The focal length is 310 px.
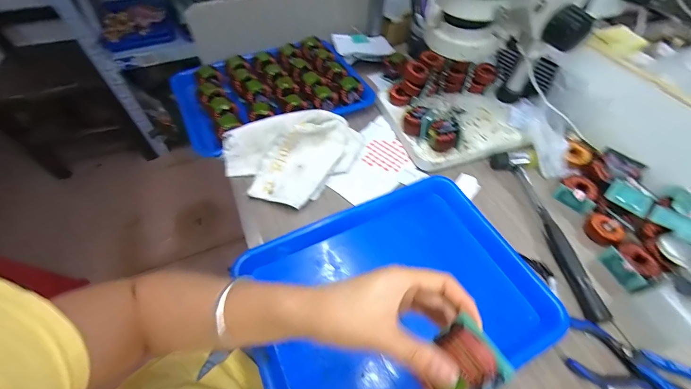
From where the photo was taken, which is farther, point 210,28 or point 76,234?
point 76,234

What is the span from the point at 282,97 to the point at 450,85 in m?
0.31

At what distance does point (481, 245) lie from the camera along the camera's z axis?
1.356 feet

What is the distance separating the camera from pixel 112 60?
3.613 ft

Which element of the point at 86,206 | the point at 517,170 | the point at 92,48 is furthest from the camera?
the point at 86,206

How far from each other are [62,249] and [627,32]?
213.9cm

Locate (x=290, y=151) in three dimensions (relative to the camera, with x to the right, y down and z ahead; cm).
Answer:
(-8.5, -6.7, 47.5)

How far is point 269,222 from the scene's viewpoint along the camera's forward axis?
455 mm

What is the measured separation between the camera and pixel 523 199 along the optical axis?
18.36 inches

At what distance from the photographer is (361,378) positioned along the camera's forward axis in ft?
1.08

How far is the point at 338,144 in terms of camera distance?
0.50 m

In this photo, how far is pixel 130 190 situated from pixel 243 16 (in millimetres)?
1122

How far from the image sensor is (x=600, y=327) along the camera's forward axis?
13.90 inches

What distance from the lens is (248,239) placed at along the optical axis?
0.46 metres

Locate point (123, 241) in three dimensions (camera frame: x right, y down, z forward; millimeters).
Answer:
(-1009, 212, 1393)

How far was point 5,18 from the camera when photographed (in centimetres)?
118.0

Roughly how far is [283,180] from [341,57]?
334 millimetres

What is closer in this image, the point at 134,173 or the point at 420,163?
the point at 420,163

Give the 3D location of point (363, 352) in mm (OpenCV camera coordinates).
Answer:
(20, 178, 345)

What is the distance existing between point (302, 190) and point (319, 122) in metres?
0.12

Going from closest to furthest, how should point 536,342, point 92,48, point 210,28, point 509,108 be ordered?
point 536,342 → point 509,108 → point 210,28 → point 92,48

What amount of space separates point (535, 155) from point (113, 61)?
136.2cm

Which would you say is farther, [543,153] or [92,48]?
[92,48]
